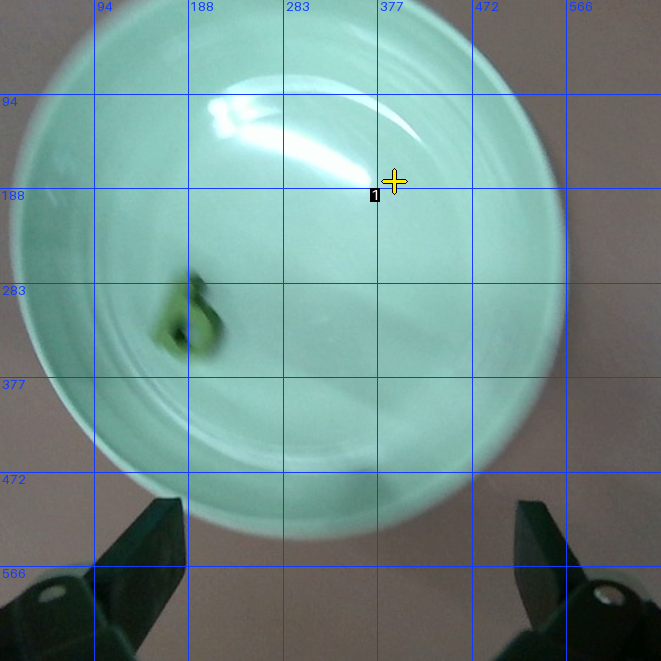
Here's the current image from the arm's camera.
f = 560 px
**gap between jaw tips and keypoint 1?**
12.1 centimeters

